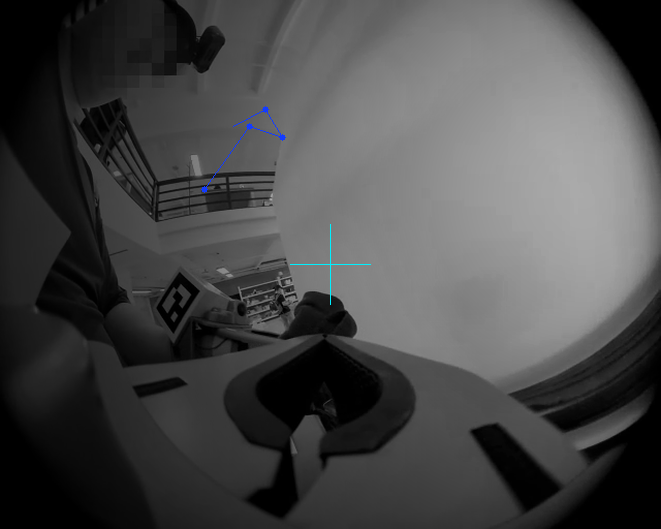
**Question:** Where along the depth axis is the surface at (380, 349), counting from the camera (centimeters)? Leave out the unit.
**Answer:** 8.1

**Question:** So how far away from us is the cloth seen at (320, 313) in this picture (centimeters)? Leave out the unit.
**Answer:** 15.4

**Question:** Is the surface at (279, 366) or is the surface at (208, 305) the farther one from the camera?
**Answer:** surface at (208, 305)

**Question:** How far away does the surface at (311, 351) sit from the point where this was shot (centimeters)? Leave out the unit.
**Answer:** 8.4

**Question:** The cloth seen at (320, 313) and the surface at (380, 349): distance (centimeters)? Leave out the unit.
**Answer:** 8.4

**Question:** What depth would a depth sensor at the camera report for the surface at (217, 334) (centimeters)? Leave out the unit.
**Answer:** 12.0

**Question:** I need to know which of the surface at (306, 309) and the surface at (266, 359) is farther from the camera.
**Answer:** surface at (306, 309)

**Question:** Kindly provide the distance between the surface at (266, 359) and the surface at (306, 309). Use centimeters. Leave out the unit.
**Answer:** 9.0

